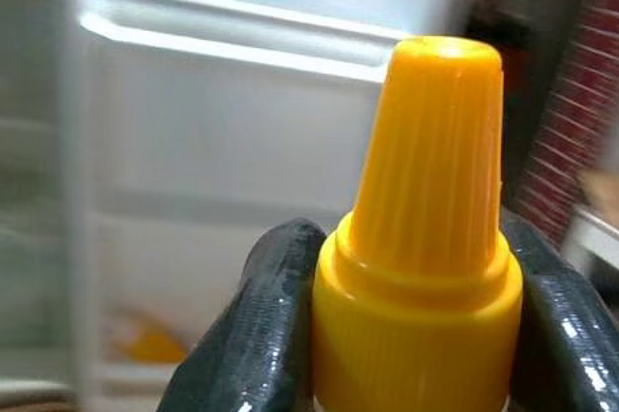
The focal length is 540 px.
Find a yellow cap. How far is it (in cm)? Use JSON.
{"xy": [417, 300], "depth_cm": 6.5}
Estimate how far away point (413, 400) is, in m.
0.07
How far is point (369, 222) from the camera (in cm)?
6.7
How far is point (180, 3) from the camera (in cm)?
48.4
